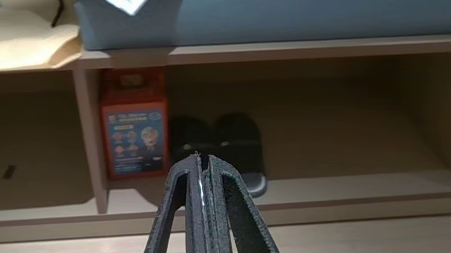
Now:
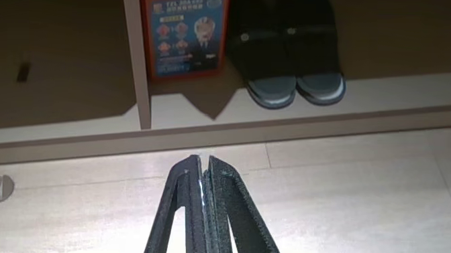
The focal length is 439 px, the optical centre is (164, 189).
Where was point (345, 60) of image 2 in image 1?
[268, 166]
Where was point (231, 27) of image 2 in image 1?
[174, 138]
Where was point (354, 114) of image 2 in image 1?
[274, 204]
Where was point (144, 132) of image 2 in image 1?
[101, 216]
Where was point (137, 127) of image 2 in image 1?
[95, 212]
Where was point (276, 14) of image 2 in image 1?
[212, 133]
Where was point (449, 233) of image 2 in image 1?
out of view
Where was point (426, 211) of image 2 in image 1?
out of view
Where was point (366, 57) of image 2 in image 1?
[285, 165]
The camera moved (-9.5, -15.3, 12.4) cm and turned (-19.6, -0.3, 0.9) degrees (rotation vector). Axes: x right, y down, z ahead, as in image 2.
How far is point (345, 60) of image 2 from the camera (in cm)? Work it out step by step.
In image 1: (268, 166)
Lens distortion: small
Without the rotation = (268, 166) rotated by (19.6, 0.3, -0.9) degrees = (277, 4)
Disparity in x = 277 - 345 = -68 px
Pixels from centre = 277 - 164 = 113 px
Depth = (focal length * move right - pixels from centre * move ahead) / disparity = (439 * (-9.5) - 113 * 12.4) / (-68) = (-4170.5 - 1401.2) / (-68) = -5571.7 / (-68) = 81.9 cm
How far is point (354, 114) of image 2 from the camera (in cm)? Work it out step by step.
In image 1: (274, 204)
Lens distortion: small
Without the rotation = (274, 204) rotated by (19.6, 0.3, -0.9) degrees = (281, 47)
Disparity in x = 281 - 354 = -73 px
Pixels from centre = 281 - 164 = 117 px
Depth = (focal length * move right - pixels from centre * move ahead) / disparity = (439 * (-9.5) - 117 * 12.4) / (-73) = (-4170.5 - 1450.8) / (-73) = -5621.3 / (-73) = 77.0 cm
